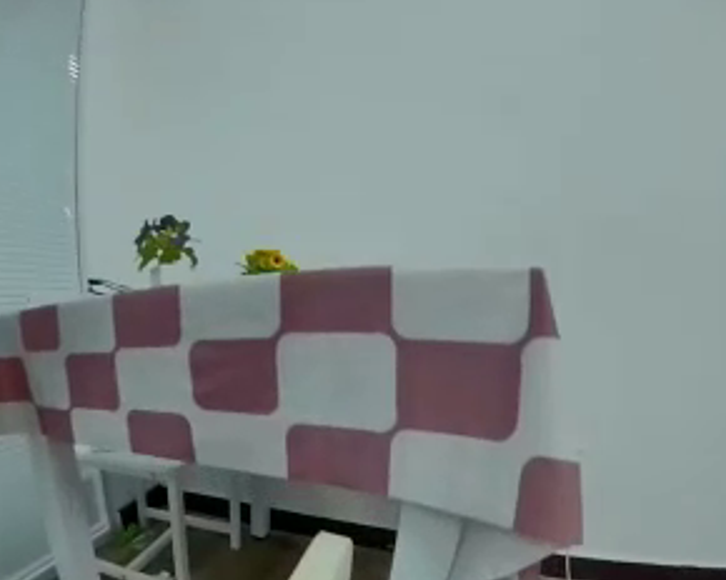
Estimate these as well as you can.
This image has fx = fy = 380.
**Question:** Depth reading at the point at (x=146, y=253)? Tell me briefly.
**Answer:** Looks like 55.6 cm.

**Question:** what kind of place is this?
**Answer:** a room with plain pale walls

**Question:** Estimate how far from the lens the point at (x=229, y=213) is. Tell me briefly.
**Answer:** Roughly 116.4 cm from the viewpoint.

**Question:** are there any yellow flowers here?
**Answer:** yes, there are

**Question:** I'd like to know how much farther the point at (x=321, y=113) is than the checkered table at pixel (x=291, y=376) from where the camera is. Tell me briefly.
**Answer:** Around 86.7 cm deeper.

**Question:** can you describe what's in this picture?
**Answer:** a table draped in a red and white checked cloth stands in front of a plain pale wall, with some flowers showing above its edge and white stool legs underneath.

**Question:** Tell me how far it is between the checkered table at pixel (x=291, y=376) and the point at (x=11, y=541). Answer in a sentence.
**Answer:** It comes to 99.6 cm.

